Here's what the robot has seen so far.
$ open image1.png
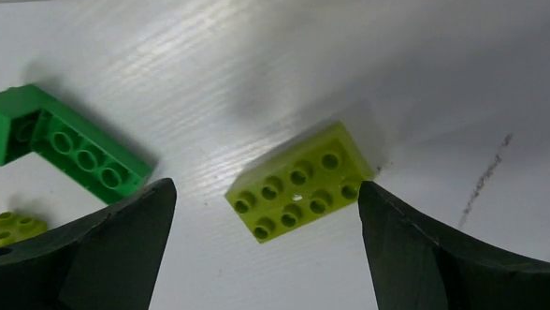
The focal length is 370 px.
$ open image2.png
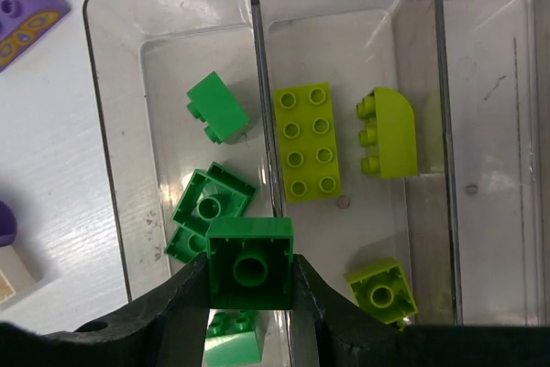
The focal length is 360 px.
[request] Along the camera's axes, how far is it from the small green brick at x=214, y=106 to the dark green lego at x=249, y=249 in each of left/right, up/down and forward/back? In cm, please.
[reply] Right by 2.0 cm, down by 7.1 cm and back by 4.3 cm
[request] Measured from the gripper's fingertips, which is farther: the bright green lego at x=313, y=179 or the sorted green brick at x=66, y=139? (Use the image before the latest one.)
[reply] The sorted green brick
